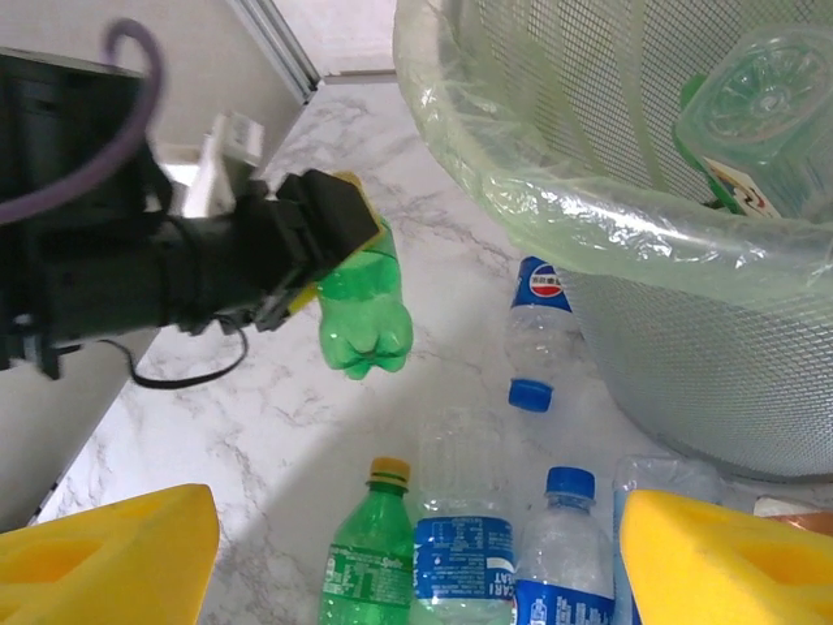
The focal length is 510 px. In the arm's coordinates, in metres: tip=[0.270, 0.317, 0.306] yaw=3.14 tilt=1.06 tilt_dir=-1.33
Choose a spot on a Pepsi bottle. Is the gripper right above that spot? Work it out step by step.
Pepsi bottle: at (536, 314)
Where the gripper would land: (592, 605)
Error right in the picture ≈ -0.006 m
Error up in the picture ≈ 0.187 m
Picture right, in the arm's axes = (cos(yaw), sin(yaw)) = (cos(3.14), sin(3.14)) = (-1.000, 0.002)
Picture up, in the arm's axes = (-sin(yaw), cos(yaw)) = (-0.002, -1.000)
Move = error right × picture right + error up × picture up = -0.006 × (-1.000, 0.002) + 0.187 × (-0.002, -1.000) = (0.006, -0.187) m
Goal = tip + move = (0.270, 0.317) + (0.006, -0.187) = (0.276, 0.130) m
Length of the move = √(0.006² + (-0.187)²) = 0.187 m
Lined up (within 0.02 m)? 0.187 ≥ 0.02, so no
